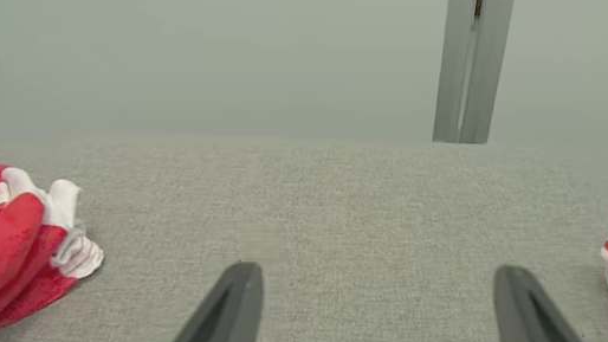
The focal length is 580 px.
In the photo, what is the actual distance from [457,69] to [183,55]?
351 mm

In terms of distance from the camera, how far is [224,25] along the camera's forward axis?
2.483ft

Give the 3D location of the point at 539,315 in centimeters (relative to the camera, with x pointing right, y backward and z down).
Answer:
(3.9, -9.1, 2.4)

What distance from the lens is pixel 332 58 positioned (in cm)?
76.7

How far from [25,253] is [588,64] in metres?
0.711

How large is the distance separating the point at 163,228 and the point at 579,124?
0.644 meters

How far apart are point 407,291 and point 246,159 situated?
19.3cm

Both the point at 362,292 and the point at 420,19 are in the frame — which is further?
the point at 420,19

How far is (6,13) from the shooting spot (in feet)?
2.516

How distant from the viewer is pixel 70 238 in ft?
1.005

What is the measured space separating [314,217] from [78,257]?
0.434ft

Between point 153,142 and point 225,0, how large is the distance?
324 millimetres

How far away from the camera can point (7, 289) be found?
0.875 feet

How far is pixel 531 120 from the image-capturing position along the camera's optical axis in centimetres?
78.4

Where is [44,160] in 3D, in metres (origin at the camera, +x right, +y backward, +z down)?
(-0.190, -0.446, -0.007)

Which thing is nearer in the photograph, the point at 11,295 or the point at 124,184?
the point at 11,295

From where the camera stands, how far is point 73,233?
1.027 ft

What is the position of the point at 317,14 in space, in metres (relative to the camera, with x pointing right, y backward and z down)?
(0.019, -0.744, -0.191)

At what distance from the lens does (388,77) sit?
77.3 centimetres

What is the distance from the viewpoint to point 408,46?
0.754 m

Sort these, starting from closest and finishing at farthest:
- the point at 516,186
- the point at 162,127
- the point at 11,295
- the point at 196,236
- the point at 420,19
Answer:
the point at 11,295 < the point at 196,236 < the point at 516,186 < the point at 420,19 < the point at 162,127

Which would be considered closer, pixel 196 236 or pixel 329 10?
pixel 196 236

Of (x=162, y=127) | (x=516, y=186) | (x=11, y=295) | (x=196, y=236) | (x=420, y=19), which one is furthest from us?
(x=162, y=127)
